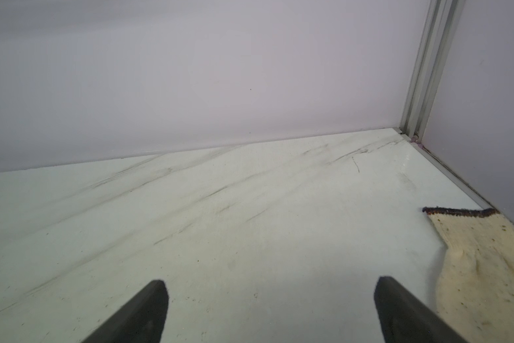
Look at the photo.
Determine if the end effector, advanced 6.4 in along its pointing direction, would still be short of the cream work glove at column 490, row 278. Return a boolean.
false

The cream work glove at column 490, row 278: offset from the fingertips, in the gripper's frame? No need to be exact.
right 7 in, down 3 in, forward 3 in

